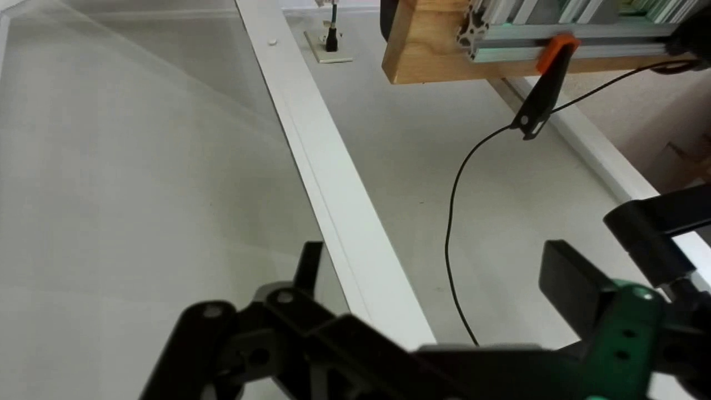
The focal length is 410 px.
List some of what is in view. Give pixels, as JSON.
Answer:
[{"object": "white strip", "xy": [334, 189]}]

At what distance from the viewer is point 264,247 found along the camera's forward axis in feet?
2.110

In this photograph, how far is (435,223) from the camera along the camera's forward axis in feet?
2.531

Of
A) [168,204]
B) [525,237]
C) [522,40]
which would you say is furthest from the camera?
[525,237]

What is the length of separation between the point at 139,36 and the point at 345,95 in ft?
1.508

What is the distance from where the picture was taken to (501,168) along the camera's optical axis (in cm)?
88.4

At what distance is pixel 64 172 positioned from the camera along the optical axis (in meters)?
0.636

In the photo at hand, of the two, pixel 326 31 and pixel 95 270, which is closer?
pixel 95 270

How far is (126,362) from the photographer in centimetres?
50.9

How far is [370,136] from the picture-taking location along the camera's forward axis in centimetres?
87.7

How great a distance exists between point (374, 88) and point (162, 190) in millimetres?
538

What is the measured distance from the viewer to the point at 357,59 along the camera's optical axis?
3.378ft

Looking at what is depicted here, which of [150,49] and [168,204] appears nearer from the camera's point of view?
[168,204]

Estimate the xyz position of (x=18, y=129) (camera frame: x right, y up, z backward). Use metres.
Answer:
(-0.545, 0.118, -0.656)

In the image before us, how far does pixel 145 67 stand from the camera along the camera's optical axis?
821mm

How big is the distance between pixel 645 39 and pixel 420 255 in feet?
1.443

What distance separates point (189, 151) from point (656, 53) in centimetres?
68.9

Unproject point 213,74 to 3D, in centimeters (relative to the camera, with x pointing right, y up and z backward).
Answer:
(-30.1, 26.9, -85.5)
